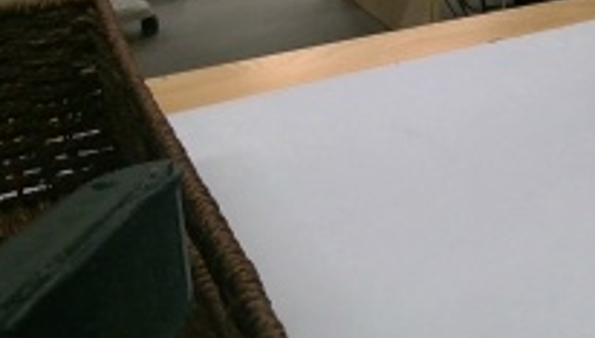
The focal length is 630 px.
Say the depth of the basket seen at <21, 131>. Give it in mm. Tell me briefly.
I'd say 366 millimeters.
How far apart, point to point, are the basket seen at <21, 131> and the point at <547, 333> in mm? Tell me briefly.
approx 295 millimeters
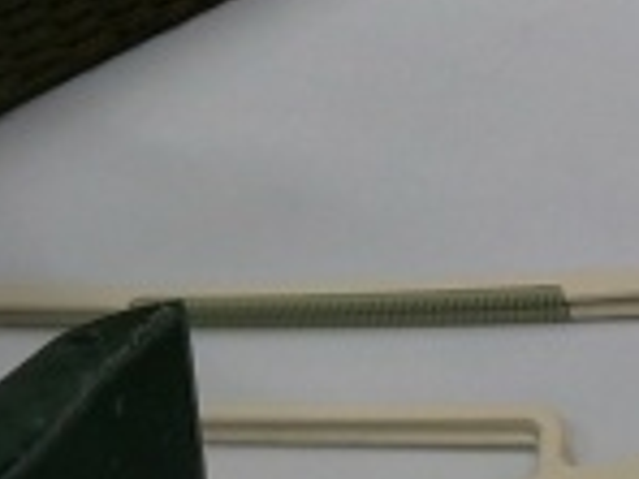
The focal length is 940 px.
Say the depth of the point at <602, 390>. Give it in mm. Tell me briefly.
I'd say 259 millimeters.
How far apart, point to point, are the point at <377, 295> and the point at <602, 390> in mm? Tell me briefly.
approx 83 millimeters
